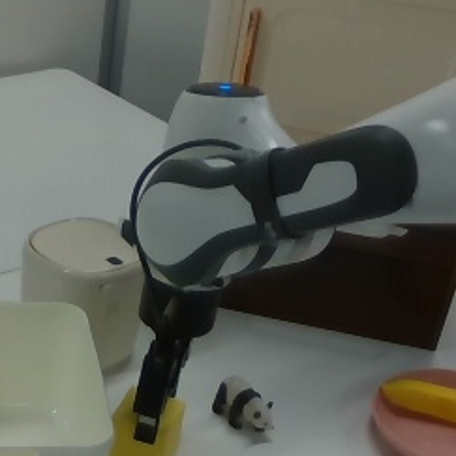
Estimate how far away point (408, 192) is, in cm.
75.9
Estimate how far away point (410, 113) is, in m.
0.76
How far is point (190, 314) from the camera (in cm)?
106.0
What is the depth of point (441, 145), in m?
0.74
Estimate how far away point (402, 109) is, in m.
0.77
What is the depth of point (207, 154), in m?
0.98
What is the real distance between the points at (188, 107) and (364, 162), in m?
0.25
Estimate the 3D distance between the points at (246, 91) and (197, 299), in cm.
19.3
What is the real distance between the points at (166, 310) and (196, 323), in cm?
3.1
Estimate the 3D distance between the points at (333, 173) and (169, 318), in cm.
30.9
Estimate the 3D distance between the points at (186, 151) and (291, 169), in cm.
19.4
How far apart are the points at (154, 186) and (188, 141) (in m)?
0.10
